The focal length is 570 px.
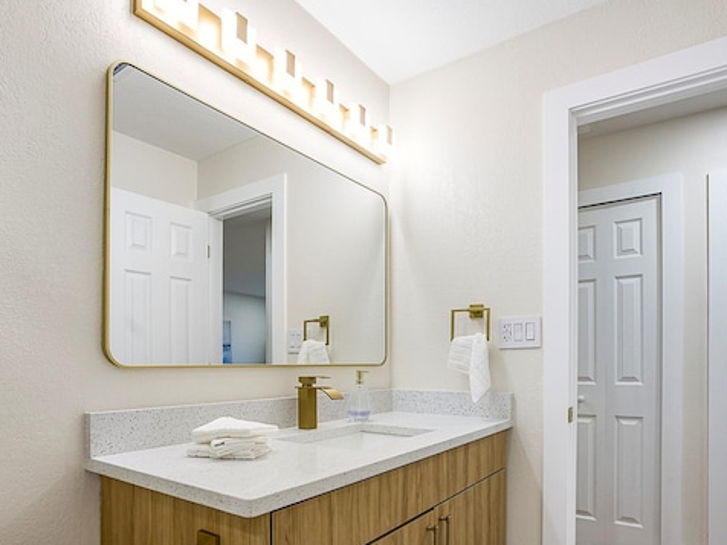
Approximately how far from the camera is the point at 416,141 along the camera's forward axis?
8.15 feet

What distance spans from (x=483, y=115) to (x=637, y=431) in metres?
1.73

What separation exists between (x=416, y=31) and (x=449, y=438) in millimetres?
1522

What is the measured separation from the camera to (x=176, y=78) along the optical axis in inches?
64.1

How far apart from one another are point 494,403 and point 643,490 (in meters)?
1.20

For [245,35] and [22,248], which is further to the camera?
[245,35]

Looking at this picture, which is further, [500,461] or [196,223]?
[500,461]

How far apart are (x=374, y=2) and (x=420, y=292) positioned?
112cm

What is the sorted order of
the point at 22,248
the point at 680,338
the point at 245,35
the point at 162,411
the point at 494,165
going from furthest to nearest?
the point at 680,338 → the point at 494,165 → the point at 245,35 → the point at 162,411 → the point at 22,248

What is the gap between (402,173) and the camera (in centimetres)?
251

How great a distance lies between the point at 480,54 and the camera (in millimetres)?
2316

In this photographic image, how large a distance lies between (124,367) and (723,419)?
2.49m

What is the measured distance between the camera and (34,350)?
1.25 m

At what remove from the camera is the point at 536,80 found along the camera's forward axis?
216cm

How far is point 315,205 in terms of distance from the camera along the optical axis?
211 cm

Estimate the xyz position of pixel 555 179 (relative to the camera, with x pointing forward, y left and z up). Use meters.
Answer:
(2.05, -0.70, 0.34)

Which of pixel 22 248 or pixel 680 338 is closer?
pixel 22 248

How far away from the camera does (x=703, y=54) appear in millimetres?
1815

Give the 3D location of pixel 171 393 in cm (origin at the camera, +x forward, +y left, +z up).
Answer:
(154, 52, -33)

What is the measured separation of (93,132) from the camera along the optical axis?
141cm

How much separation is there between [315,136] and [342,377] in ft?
3.02

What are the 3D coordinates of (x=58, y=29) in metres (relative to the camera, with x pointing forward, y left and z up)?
(1.36, 0.71, 0.56)

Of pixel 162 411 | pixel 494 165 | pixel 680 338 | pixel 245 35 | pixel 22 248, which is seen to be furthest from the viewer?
pixel 680 338
